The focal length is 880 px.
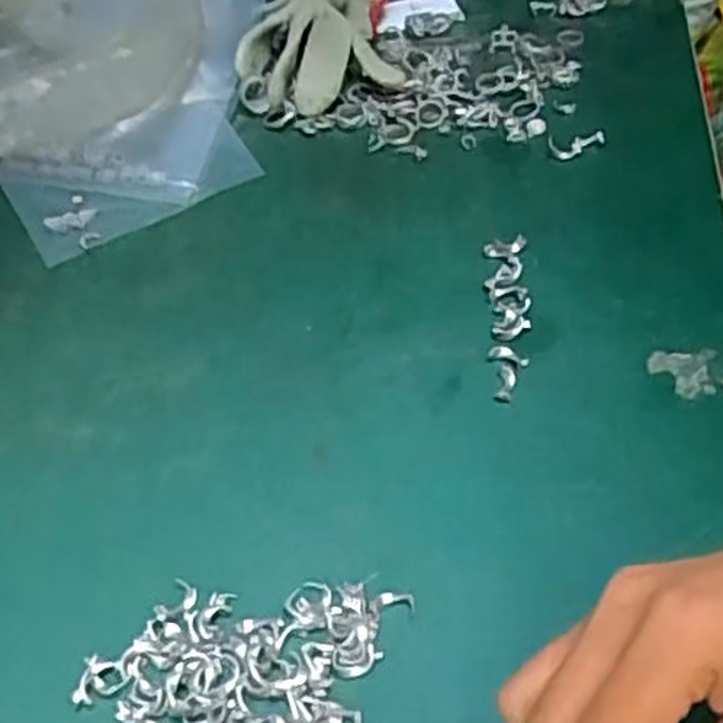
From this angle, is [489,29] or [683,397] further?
[489,29]

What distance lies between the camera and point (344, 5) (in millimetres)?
665

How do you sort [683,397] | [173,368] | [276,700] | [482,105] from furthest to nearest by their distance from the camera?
1. [482,105]
2. [173,368]
3. [683,397]
4. [276,700]

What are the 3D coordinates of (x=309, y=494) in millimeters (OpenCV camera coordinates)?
(-24, 61, 409)

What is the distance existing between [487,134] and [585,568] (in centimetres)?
32.7

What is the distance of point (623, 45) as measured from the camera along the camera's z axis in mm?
650

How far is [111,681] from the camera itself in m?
0.352

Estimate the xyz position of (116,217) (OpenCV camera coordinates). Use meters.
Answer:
(-0.156, -0.092, 0.565)

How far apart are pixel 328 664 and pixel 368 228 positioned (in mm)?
275

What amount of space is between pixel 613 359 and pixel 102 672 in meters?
0.276

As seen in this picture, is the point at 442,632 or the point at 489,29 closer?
the point at 442,632

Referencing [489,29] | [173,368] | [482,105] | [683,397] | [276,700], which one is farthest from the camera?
[489,29]

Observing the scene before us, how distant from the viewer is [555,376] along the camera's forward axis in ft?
1.437

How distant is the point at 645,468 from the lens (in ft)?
1.312

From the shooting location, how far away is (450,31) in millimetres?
691

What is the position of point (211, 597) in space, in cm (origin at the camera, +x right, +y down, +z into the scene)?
(-6.2, 9.8, 37.1)

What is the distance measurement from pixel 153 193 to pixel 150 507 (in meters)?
0.244

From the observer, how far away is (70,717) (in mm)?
346

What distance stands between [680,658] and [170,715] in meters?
0.203

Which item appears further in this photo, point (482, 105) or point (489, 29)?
point (489, 29)

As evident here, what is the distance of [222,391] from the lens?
0.454 metres

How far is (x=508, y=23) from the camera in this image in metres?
0.672

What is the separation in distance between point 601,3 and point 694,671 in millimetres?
622
